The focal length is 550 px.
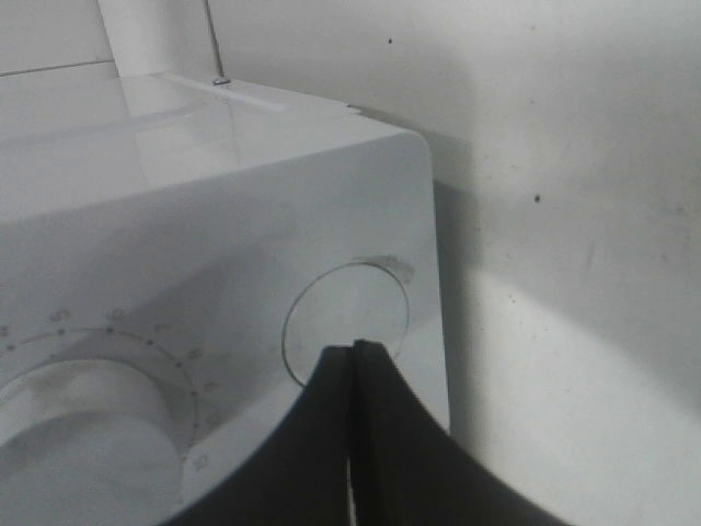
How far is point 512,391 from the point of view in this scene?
0.160m

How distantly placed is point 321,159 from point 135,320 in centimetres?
5.1

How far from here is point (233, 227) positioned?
0.115 m

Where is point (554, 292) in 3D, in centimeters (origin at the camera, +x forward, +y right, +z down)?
(13.4, 5.0, 1.2)

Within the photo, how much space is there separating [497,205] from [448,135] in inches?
1.01

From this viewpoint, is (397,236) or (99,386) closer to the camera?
(99,386)

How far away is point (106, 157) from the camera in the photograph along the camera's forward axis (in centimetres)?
13.6

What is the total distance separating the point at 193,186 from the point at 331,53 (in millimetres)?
116

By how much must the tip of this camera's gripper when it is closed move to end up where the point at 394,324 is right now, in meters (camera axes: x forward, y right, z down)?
(0.021, 0.011, -0.010)

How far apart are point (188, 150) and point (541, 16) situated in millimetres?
86

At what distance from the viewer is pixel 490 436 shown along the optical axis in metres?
0.178

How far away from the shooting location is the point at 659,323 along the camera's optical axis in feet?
0.361

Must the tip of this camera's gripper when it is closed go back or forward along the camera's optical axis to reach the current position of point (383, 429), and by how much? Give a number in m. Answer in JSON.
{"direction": "back", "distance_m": 0.038}

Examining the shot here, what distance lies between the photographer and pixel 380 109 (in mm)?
184

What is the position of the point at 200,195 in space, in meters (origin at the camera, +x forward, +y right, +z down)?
(0.110, -0.030, -0.009)

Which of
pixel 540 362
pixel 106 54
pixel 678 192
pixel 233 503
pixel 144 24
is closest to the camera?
pixel 233 503

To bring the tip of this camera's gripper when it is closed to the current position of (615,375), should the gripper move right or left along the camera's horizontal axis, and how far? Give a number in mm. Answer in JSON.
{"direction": "right", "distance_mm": 59}

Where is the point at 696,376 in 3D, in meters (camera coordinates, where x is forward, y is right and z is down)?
(0.106, 0.066, 0.026)

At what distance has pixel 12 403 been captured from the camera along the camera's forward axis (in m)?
0.096

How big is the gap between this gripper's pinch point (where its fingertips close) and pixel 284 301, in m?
0.024

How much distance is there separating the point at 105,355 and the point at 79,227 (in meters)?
0.026

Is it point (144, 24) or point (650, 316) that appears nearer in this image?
point (650, 316)

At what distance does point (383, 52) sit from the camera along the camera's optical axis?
0.173 meters

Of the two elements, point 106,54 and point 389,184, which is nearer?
point 389,184

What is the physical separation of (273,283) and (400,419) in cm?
4.8

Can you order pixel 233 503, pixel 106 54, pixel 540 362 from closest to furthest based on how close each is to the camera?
pixel 233 503 < pixel 540 362 < pixel 106 54

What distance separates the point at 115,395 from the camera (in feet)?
0.327
